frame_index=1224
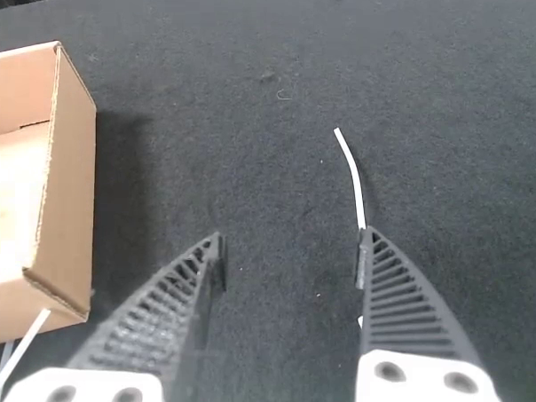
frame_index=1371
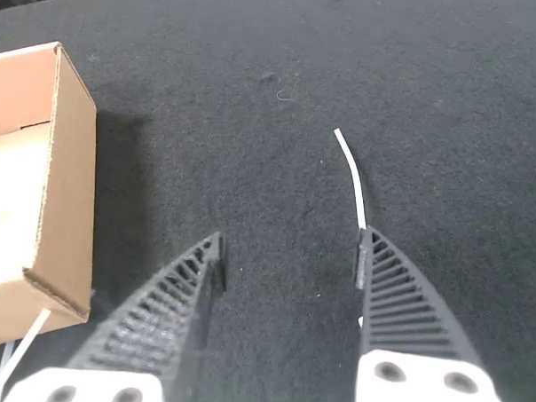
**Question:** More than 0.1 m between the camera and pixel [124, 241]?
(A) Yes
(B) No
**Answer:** A

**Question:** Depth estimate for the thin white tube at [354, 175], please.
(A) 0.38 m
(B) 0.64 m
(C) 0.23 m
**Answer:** C

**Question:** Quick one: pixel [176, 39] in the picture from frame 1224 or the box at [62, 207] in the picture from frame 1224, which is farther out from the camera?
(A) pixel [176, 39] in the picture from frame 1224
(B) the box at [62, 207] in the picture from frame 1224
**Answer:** A

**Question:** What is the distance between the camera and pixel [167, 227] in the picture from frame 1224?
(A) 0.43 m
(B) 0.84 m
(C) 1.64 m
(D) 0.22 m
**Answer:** D

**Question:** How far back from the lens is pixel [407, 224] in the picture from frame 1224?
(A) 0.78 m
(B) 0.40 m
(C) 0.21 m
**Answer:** C

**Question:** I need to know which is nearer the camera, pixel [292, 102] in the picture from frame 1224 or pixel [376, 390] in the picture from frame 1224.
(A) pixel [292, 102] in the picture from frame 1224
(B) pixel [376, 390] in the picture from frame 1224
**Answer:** B

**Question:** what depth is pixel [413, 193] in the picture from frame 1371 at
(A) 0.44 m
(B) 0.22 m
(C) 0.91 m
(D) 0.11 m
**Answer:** B

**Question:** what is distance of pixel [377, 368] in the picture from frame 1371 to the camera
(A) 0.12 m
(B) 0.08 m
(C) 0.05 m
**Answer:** B

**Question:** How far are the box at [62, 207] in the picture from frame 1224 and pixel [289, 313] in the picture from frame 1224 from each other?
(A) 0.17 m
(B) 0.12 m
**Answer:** B

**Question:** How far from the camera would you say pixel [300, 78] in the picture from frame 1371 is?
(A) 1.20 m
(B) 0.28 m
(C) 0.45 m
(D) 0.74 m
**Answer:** B

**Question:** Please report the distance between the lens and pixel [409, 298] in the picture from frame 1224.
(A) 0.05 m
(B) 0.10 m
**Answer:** B

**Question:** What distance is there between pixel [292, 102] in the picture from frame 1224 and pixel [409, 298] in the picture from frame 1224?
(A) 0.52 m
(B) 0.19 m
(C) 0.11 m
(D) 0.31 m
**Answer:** B

